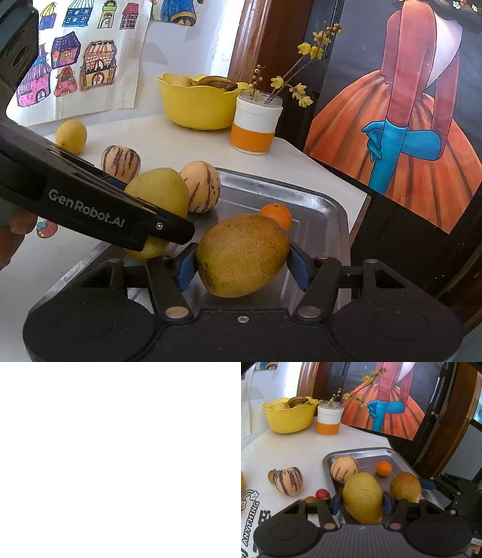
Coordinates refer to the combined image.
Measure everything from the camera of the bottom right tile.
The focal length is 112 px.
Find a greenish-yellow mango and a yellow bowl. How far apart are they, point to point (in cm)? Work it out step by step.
Greenish-yellow mango: pixel (362, 498), depth ~ 11.7 cm
Yellow bowl: pixel (287, 418), depth ~ 23.5 cm
Offset across the image ~ 26.2 cm
Depth offset = 23.5 - 11.7 = 11.8 cm
Distance = sqrt(offset across the image**2 + depth offset**2) = sqrt(26.2**2 + 11.8**2) = 28.7 cm
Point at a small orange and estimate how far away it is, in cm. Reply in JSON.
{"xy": [383, 468], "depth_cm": 23.0}
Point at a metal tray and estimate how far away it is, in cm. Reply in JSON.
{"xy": [361, 452], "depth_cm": 27.7}
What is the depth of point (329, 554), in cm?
3.6
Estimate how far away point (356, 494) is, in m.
0.12
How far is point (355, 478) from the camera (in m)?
0.13
